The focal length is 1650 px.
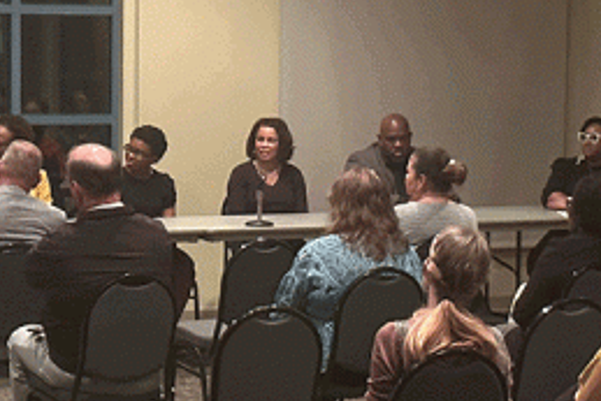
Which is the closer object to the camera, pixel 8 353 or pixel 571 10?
pixel 8 353

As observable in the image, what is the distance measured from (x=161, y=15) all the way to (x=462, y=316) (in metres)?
5.82

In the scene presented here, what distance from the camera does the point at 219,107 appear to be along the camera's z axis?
32.7 feet

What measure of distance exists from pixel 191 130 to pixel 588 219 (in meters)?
4.38

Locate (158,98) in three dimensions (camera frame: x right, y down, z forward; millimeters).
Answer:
(-844, -609, 9815)

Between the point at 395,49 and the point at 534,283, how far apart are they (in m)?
4.82

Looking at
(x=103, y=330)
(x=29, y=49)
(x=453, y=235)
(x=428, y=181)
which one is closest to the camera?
(x=453, y=235)

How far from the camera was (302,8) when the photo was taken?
33.3 ft

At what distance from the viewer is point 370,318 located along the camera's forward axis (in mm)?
5773

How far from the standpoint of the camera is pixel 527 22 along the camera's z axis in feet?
35.8

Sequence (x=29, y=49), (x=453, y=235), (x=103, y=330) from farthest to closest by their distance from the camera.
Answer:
(x=29, y=49), (x=103, y=330), (x=453, y=235)

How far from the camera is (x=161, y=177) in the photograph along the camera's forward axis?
9281mm

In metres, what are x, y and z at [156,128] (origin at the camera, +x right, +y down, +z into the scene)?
(-0.83, -0.41, 9.47)

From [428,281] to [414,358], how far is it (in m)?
0.28

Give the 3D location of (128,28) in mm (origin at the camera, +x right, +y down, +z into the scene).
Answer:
(-1013, -1014, 9714)

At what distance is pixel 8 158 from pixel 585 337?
264 centimetres

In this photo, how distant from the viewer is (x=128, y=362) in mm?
5584

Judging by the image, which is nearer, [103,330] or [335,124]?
[103,330]

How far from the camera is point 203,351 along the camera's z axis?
677cm

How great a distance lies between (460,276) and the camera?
14.0 ft

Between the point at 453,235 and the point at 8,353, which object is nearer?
the point at 453,235

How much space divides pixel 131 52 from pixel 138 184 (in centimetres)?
98

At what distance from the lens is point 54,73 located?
9720 millimetres
